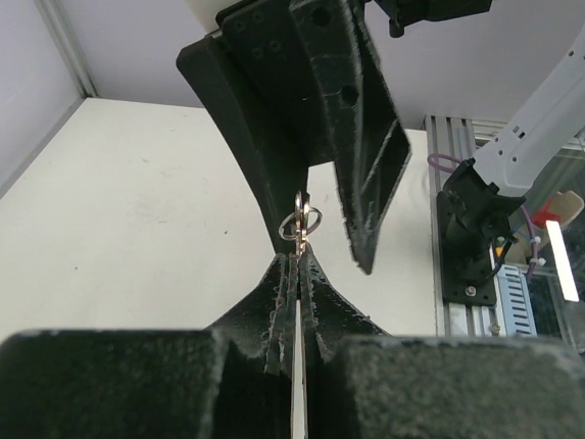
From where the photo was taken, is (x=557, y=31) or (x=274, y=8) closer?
(x=274, y=8)

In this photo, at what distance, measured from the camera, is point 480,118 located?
2.549ft

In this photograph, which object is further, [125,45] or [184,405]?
[125,45]

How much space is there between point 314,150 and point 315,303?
154mm

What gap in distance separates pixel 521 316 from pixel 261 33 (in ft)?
1.69

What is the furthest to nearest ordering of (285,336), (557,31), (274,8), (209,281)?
(557,31) → (209,281) → (274,8) → (285,336)

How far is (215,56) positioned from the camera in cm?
17.8

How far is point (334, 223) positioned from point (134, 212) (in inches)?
12.56

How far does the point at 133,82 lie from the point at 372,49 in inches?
31.48

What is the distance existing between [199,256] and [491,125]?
0.60 m

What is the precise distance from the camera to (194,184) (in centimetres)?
67.8

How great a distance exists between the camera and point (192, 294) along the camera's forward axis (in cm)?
55.0

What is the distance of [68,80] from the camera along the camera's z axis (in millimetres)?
829

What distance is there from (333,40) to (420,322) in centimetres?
44.2

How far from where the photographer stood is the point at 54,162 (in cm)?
71.9

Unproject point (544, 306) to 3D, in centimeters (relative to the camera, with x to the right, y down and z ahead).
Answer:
(34.0, 11.8, 53.0)

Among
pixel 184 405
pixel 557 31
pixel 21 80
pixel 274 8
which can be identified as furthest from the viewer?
pixel 21 80

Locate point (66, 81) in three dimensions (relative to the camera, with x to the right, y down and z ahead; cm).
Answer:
(-46.6, -28.6, 82.3)

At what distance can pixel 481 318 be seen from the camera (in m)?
0.52

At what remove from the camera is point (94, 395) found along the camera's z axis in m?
0.03

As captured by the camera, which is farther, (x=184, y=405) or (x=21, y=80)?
(x=21, y=80)

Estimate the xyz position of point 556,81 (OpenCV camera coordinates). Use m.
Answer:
(0.267, -0.140, 0.394)

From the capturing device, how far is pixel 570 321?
1.696ft
